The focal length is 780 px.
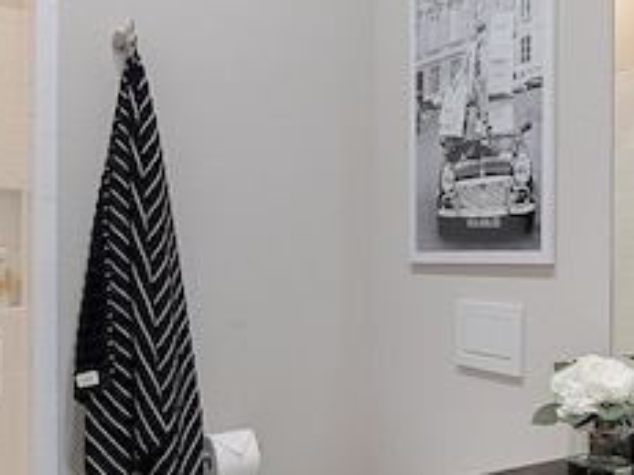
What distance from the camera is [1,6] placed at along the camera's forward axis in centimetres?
219

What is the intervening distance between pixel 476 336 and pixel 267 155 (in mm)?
735

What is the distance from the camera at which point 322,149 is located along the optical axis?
2184mm

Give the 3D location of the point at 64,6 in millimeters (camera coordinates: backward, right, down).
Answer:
(-1880, -567, -519)

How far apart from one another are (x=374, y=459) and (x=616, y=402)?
1.07m

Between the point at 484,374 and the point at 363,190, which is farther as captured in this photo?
the point at 363,190

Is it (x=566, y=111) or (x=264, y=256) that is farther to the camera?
(x=264, y=256)

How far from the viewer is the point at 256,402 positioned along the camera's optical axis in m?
2.07

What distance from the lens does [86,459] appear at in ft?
5.99

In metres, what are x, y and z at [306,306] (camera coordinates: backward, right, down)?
(-2.15, -0.02, 0.20)

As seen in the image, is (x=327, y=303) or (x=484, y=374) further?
(x=327, y=303)

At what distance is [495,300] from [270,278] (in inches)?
24.5

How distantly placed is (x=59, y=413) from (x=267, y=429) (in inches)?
21.2

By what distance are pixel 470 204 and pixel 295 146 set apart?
21.1 inches

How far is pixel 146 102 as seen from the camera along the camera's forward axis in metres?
1.90

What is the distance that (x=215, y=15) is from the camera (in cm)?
206

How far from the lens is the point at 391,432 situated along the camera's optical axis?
7.13 ft

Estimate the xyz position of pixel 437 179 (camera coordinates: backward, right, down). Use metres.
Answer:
(-1.98, 0.31, -0.14)

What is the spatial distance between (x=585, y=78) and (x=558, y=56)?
0.29 feet

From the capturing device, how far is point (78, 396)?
1.86 meters

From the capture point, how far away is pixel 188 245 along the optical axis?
1.99 metres
